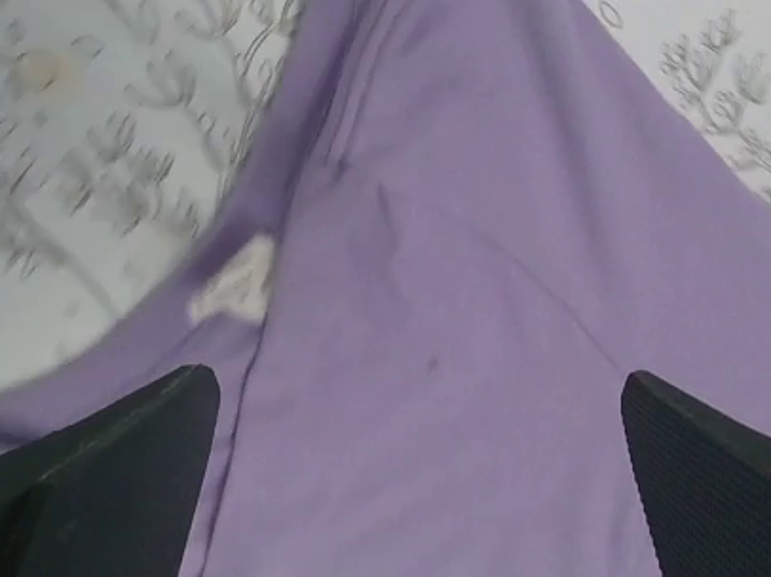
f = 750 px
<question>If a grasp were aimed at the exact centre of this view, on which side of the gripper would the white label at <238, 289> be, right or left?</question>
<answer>left</answer>
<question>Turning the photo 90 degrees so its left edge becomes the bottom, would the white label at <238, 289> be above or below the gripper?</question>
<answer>below</answer>
